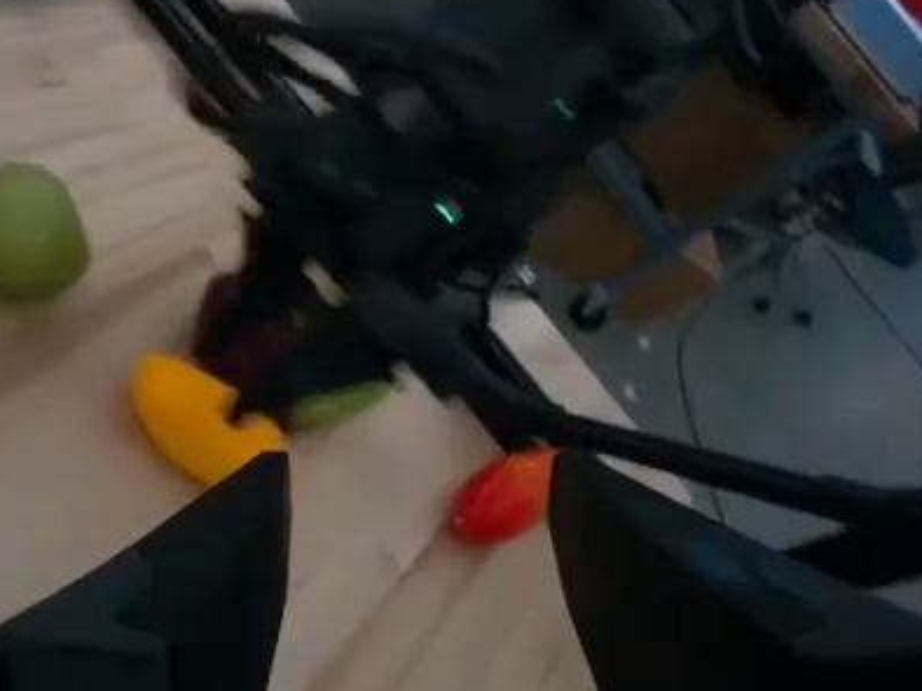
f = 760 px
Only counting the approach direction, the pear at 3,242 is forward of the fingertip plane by 31.8 centimetres.
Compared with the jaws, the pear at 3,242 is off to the left.
